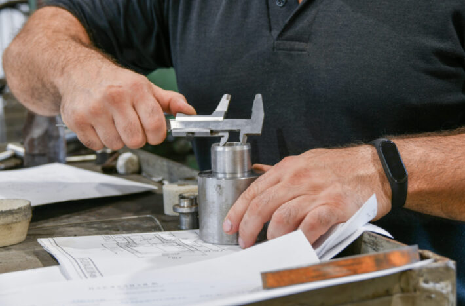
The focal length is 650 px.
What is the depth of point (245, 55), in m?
0.873
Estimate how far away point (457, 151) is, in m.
0.694
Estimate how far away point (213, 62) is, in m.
0.903
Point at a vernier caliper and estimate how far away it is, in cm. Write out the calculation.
Position in the image: (219, 122)
Endpoints: (167, 128), (263, 117)
Size in the image = sqrt((263 - 167)^2 + (128 - 117)^2) = 97 px
Real size: about 9.7 cm
Distance from the camera = focal length * real size / size in the image = 650 * 9.7 / 97 = 65.0 cm
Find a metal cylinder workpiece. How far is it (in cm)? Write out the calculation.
Position in the image: (223, 189)
Endpoints: (207, 242), (236, 142)
Size in the image = sqrt((236 - 207)^2 + (242 - 142)^2) = 104 px
Real size: about 10.0 cm
Distance from the camera = focal length * real size / size in the image = 650 * 10.0 / 104 = 62.5 cm
